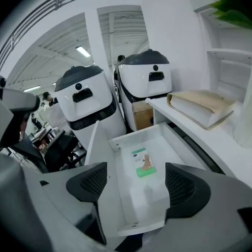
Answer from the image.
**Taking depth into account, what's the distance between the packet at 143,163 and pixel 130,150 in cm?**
About 9.4 cm, straight-line.

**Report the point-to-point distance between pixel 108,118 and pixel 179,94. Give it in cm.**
Around 63.8 cm.

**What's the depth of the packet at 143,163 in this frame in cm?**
I'd estimate 27.9 cm.

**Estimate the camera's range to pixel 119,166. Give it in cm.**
I'd estimate 31.1 cm.

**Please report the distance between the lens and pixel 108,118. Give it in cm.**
Depth: 72.4 cm.

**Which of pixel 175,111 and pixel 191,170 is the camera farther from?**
Probably pixel 175,111.

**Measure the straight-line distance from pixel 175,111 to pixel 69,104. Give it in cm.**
That's roughly 73.6 cm.

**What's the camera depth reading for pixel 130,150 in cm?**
The camera is 35.5 cm from pixel 130,150.

